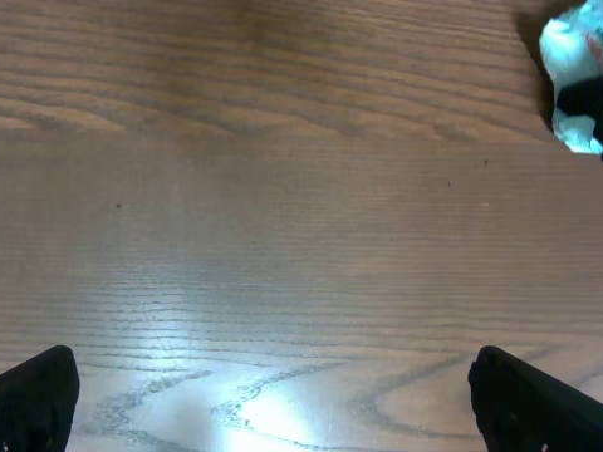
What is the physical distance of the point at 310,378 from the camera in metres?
0.330

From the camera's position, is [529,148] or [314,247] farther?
[529,148]

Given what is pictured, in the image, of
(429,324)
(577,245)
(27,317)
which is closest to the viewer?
(27,317)

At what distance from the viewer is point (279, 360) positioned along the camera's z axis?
32.4cm

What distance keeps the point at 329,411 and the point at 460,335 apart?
0.128 metres

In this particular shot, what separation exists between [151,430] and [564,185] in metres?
0.401

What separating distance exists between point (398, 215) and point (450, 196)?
48 millimetres

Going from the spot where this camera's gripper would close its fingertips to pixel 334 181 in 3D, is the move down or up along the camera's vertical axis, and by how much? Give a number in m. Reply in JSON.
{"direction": "up", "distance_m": 0.069}

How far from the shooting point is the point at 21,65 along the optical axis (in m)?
0.271

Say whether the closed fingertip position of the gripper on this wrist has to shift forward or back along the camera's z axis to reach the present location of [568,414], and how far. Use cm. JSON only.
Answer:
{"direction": "back", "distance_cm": 2.8}

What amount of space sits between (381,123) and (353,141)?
0.027 metres

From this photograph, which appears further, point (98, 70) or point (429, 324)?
point (429, 324)

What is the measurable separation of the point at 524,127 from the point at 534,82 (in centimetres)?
3.9

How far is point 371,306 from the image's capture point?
1.109 feet

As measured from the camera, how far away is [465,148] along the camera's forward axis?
0.349 metres

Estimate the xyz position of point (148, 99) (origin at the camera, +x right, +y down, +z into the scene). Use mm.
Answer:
(-112, -93, 291)

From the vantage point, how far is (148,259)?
0.297 m

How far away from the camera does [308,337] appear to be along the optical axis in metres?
0.328

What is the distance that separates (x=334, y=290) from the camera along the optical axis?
13.01 inches

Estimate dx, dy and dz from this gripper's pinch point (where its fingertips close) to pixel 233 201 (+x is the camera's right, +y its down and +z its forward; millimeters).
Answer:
(-44, -53, 214)

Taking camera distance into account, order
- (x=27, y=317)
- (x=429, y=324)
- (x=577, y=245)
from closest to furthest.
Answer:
(x=27, y=317)
(x=429, y=324)
(x=577, y=245)

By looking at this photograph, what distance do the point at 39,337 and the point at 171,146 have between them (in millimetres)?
170

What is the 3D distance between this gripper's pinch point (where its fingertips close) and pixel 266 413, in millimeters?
258

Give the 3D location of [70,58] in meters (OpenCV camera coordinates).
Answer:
(-0.164, -0.120, 0.278)

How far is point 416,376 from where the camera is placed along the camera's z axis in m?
0.351

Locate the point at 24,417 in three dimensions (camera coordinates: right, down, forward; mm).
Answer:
(-55, 38, 76)

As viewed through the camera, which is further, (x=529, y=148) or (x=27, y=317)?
(x=529, y=148)
